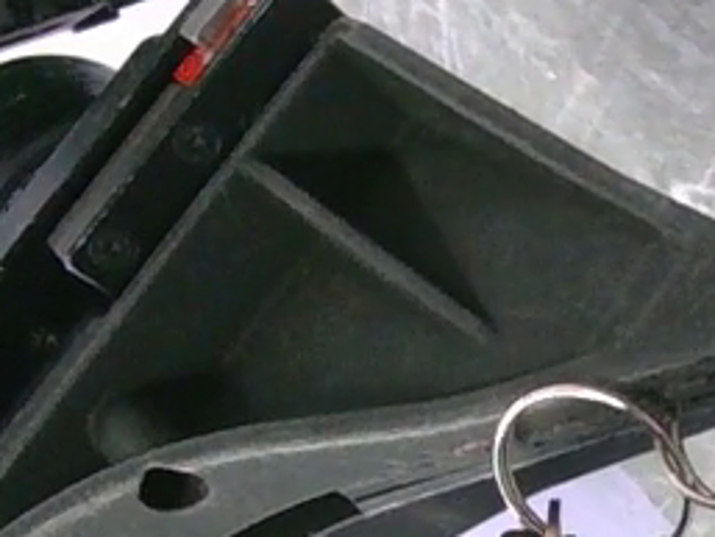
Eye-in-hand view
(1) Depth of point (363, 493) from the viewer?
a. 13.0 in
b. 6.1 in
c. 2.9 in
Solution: b
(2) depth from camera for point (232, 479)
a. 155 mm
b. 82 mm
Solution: a
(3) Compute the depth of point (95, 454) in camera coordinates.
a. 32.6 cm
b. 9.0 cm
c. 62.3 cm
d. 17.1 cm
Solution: d
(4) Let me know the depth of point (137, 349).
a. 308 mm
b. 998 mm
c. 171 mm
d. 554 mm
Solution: c
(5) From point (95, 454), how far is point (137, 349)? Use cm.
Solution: 1.5 cm.
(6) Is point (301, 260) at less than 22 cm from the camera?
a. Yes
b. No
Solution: a
